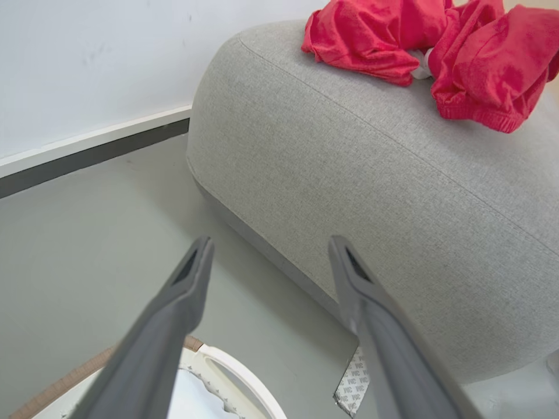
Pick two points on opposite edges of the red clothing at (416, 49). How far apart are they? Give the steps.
Physical size ≈ 25.5 cm
Edge pixels: (306, 30), (555, 75)
Apparent size = √((555 − 306)² + (75 − 30)²) = 253 px
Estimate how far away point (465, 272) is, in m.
0.282
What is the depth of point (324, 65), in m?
0.329
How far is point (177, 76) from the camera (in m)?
0.599
